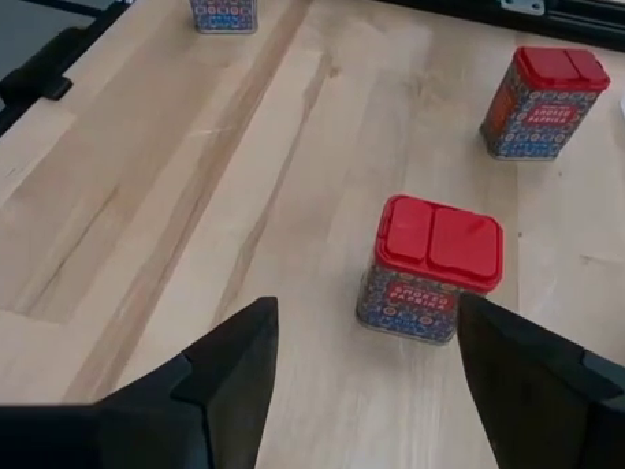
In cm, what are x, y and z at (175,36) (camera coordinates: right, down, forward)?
(-14.1, -20.4, 45.9)

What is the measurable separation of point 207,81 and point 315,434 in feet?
1.066

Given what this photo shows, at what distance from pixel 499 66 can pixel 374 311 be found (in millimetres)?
341

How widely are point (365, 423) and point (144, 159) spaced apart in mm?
258

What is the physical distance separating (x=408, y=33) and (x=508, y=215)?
0.258 metres

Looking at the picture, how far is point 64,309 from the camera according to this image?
0.280m

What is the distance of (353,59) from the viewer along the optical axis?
456mm

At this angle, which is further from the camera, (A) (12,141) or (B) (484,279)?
(A) (12,141)

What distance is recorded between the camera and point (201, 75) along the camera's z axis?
0.423m

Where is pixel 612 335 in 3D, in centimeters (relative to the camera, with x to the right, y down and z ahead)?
(20.2, 6.8, 29.1)

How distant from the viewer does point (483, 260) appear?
223 mm

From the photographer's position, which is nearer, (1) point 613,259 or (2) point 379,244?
(2) point 379,244

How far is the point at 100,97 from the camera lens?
0.397 meters

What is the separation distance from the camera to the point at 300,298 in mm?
294

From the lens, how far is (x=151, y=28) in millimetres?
464

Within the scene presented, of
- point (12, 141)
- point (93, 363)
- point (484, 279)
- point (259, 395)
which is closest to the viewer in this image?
point (259, 395)

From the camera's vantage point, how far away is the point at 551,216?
34.9 cm

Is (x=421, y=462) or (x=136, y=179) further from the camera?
(x=136, y=179)

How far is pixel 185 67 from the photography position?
43.0 centimetres

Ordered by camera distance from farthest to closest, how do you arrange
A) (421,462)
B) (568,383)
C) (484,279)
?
(421,462) → (484,279) → (568,383)

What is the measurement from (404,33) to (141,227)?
14.00 inches

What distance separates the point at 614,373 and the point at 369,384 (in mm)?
209

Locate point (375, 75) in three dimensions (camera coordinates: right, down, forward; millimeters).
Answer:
(63, -158, 441)
